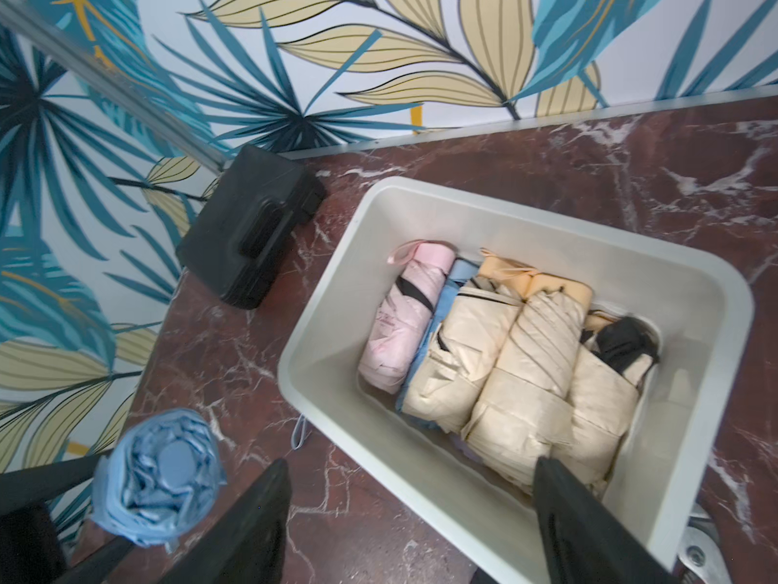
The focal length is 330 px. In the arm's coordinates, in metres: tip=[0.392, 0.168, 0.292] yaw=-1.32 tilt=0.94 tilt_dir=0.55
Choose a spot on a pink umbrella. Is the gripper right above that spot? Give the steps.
Pink umbrella: at (405, 319)
Where the gripper would land: (503, 457)
Gap right in the picture ≈ -0.090 m
Gap up in the picture ≈ 0.118 m
Picture right, in the arm's axes = (cos(yaw), sin(yaw)) = (cos(-1.32), sin(-1.32)) = (0.248, -0.969)
Picture up, in the arm's axes = (-sin(yaw), cos(yaw)) = (0.969, 0.248)
Move = gap right × picture right + gap up × picture up = -0.090 × (0.248, -0.969) + 0.118 × (0.969, 0.248) = (0.092, 0.116) m
New position = tip + move = (0.392, 0.168) + (0.092, 0.116) = (0.484, 0.284) m
Distance to move = √(0.092² + 0.116²) = 0.148 m
Lined up (within 0.02 m)? 0.148 ≥ 0.02, so no
